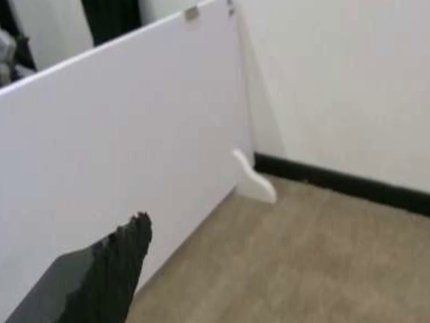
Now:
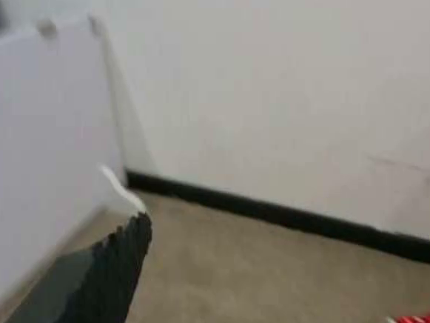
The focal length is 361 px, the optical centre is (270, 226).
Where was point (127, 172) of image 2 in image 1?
[256, 155]
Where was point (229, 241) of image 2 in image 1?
[366, 231]
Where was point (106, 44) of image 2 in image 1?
[242, 25]
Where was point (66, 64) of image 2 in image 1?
[208, 47]
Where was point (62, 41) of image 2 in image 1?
[201, 23]
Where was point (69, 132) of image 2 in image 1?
[208, 115]
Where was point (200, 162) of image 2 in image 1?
[334, 144]
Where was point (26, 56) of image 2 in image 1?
[175, 41]
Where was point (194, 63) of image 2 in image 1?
[334, 35]
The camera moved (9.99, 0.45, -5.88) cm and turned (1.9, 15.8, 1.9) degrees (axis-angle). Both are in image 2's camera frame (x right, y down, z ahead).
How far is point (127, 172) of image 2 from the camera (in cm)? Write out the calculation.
Match in image 1: (256, 155)
Lens distortion: small, but non-square pixels can throw off triangulation
Depth by eye: about 116.3 cm
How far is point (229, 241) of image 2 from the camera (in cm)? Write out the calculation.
Match in image 1: (366, 231)
Lens distortion: small
With the camera's turn undone = (366, 231) rotated by (-1.9, -15.8, -1.9) degrees = (265, 241)
Parallax in x = 265 - 229 = 36 px
Pixels from centre = 265 - 270 = -5 px
Depth = (focal length * move right - pixels from centre * move ahead) / parallax = (361 * 9.99 - (-5) * (-5.88)) / 36 = (3606.39 - 29.4) / 36 = 3576.99 / 36 = 99.4 cm
